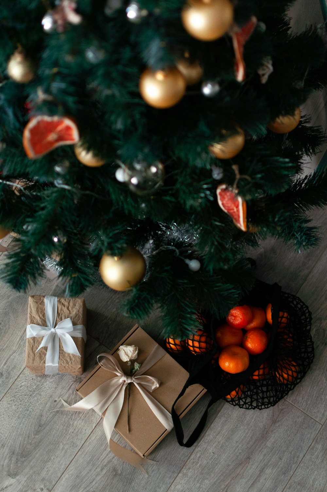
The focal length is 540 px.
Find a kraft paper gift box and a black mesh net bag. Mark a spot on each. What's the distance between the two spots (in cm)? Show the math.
Kraft paper gift box: pixel (138, 405), depth ~ 107.4 cm
Black mesh net bag: pixel (261, 366), depth ~ 108.4 cm
Gap across the image ~ 25.8 cm
Depth gap = 108.4 - 107.4 = 1.0 cm
Straight-line distance = sqrt(gap across the image**2 + depth gap**2) = sqrt(25.8**2 + 1.0**2) = 25.8 cm
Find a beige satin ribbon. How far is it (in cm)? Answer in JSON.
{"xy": [115, 401], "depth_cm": 107.1}
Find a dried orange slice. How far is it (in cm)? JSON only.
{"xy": [48, 135], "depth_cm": 67.0}
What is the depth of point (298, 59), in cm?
79.1
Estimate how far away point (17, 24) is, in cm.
67.1
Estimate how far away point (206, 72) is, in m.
0.680
